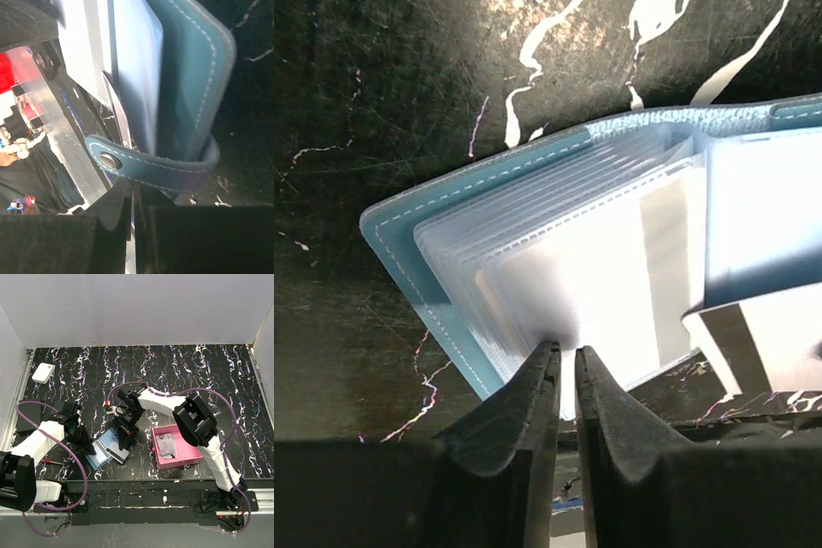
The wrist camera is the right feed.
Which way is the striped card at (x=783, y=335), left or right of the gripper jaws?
Right.
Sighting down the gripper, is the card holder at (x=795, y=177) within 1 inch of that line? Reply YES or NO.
NO.
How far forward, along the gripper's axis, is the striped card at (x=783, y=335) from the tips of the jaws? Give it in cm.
2.1 centimeters.
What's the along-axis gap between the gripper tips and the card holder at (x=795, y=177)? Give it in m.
0.022 meters.
